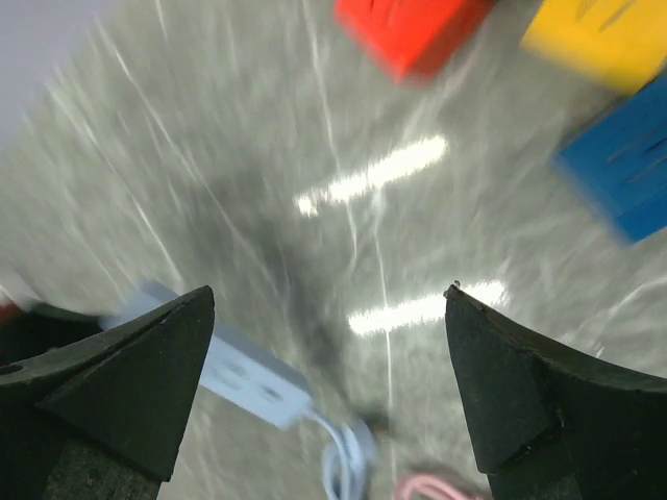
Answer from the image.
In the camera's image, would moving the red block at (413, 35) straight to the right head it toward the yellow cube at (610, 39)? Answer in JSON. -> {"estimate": "yes"}
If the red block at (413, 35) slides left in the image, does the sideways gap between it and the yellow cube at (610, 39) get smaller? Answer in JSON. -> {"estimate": "no"}
